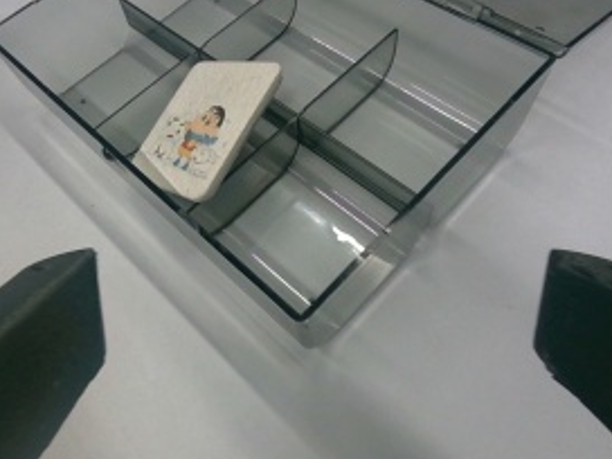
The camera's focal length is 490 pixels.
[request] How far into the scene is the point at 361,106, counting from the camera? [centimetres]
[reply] About 21.7 cm.
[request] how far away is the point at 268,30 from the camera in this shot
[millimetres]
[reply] 232 mm from the camera.
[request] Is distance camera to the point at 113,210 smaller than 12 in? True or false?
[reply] true
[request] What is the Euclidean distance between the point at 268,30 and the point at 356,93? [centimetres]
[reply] Just about 5.8 cm.
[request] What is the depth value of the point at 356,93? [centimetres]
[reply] It's 21.0 cm away.
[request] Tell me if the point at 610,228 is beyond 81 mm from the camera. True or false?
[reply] true
